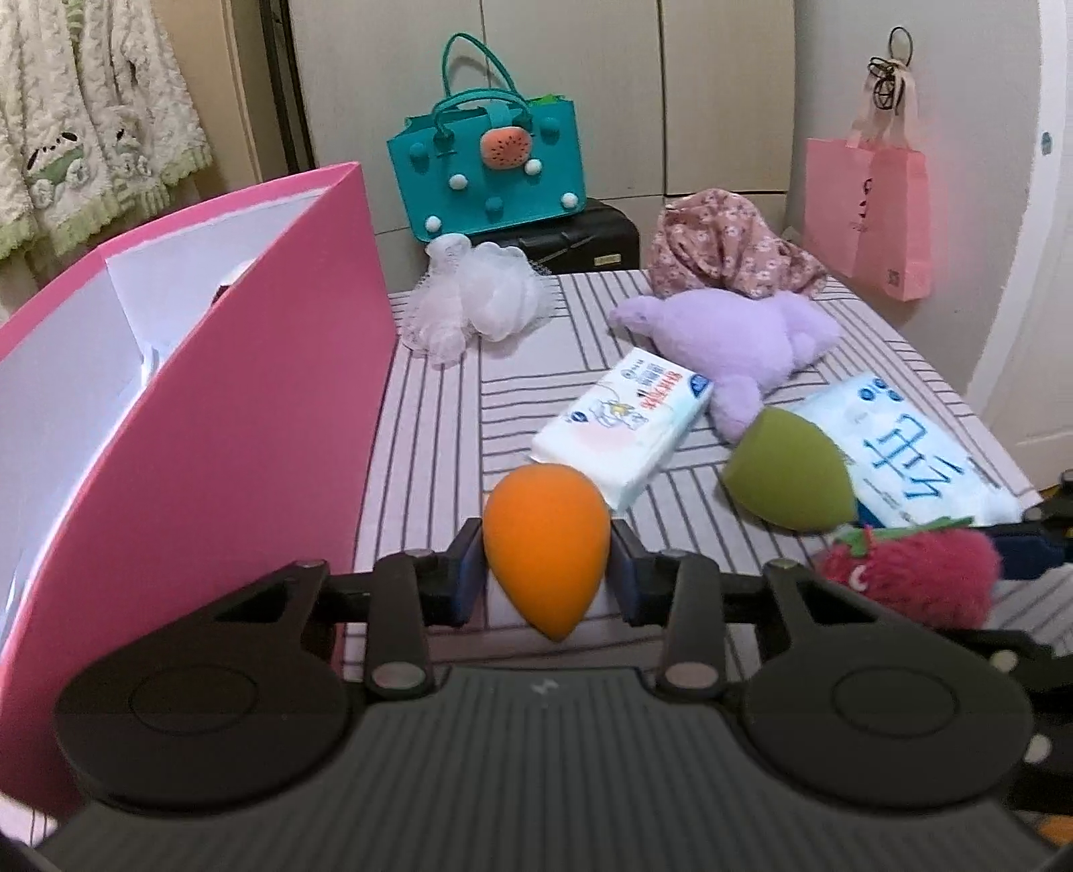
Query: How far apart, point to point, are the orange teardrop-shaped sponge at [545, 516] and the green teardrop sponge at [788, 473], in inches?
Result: 3.4
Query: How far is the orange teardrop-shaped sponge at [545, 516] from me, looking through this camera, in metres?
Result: 0.128
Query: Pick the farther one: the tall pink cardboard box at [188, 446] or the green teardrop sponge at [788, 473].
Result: green teardrop sponge
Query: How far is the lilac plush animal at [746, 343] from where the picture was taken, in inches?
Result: 8.3
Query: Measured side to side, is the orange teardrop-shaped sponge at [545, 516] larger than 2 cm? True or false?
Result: True
